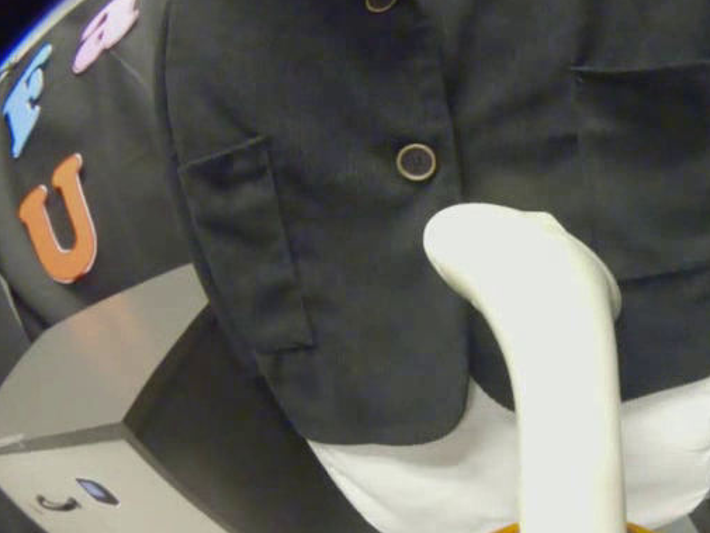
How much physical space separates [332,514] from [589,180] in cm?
45.4

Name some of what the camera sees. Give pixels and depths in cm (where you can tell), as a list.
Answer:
- white garment steamer (556,398)
- black buttoned jacket (459,117): 21.6 cm
- white shirt (459,481): 28.8 cm

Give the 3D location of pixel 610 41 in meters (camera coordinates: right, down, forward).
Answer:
(0.101, -0.134, 0.172)

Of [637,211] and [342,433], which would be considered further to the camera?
[342,433]

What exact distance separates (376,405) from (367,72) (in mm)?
229

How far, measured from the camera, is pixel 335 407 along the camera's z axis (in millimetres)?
302

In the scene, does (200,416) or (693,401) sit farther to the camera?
(200,416)

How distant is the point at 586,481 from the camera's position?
0.092 m

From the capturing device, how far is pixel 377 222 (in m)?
0.251

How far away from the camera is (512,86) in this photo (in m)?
0.200

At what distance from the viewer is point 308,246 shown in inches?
10.80

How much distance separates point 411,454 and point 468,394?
76mm

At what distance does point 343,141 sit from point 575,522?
230mm

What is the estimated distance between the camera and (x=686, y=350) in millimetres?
203

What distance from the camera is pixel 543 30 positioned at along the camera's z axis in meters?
0.184

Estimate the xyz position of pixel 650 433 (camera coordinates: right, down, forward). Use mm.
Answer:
(183, 123, 225)

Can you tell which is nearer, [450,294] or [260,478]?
[450,294]

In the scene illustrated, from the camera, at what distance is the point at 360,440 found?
30.1cm
